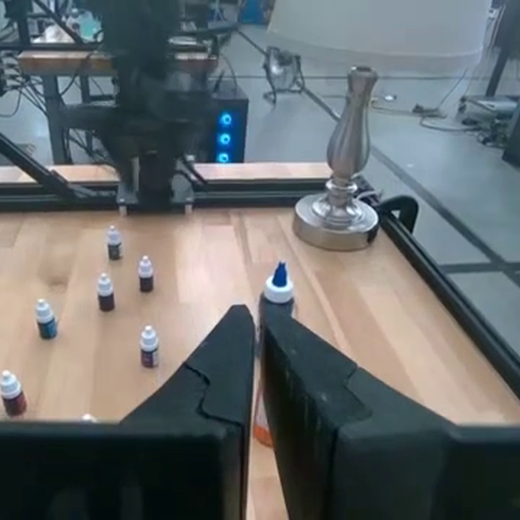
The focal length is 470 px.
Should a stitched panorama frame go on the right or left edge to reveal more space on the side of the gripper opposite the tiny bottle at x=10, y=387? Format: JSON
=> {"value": "right"}
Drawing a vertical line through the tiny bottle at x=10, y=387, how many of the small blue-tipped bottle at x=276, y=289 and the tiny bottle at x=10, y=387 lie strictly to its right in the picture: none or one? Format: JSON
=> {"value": "one"}
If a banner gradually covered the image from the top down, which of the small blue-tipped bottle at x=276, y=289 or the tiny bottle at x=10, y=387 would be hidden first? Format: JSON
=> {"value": "the small blue-tipped bottle"}
